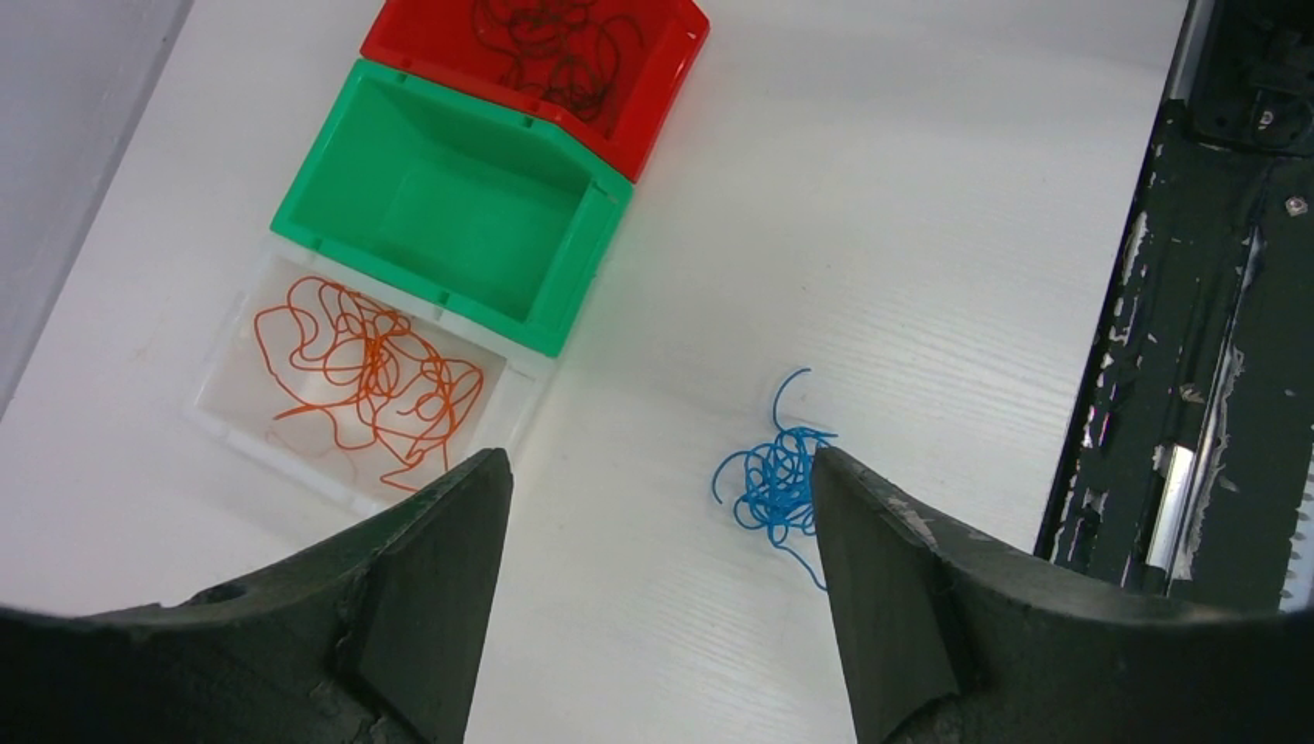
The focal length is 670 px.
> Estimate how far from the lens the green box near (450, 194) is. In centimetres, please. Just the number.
46.7
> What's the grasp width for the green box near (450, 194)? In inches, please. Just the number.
4.7
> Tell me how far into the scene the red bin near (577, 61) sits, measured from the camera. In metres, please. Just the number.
0.466
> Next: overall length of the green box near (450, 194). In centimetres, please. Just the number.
18.2
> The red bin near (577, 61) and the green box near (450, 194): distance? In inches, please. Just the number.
5.1
